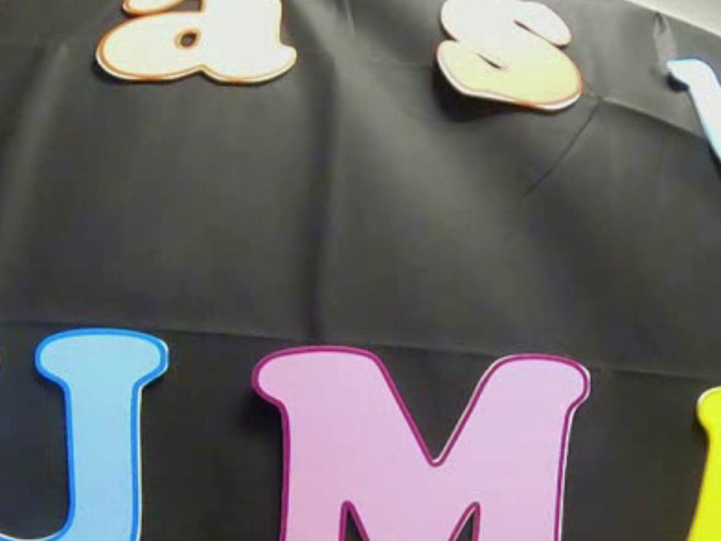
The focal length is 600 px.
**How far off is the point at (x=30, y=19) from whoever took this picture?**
Around 660 mm

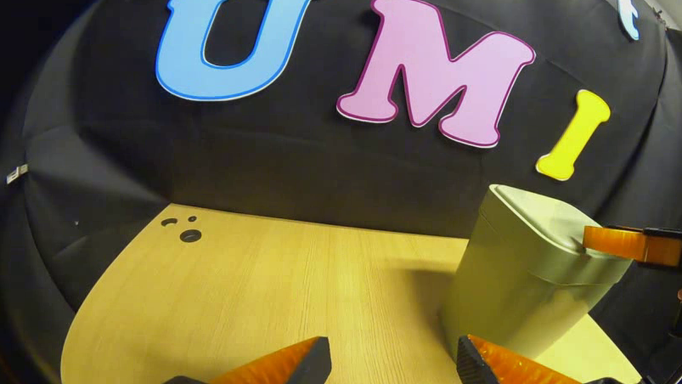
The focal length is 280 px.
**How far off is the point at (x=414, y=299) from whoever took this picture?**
Around 480 mm

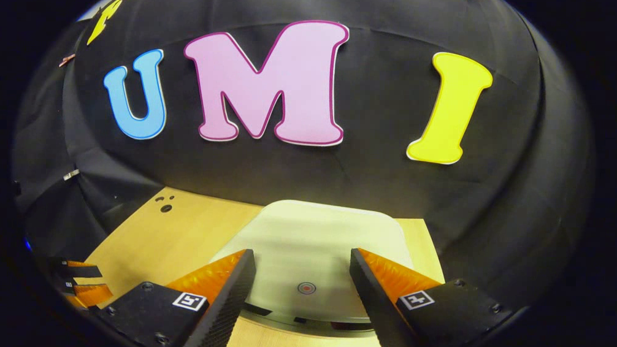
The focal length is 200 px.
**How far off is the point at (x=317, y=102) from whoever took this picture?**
Around 366 mm

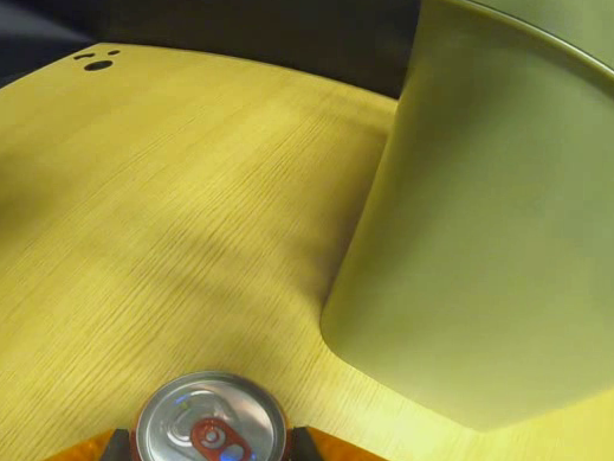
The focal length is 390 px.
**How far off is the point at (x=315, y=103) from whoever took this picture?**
Around 507 mm

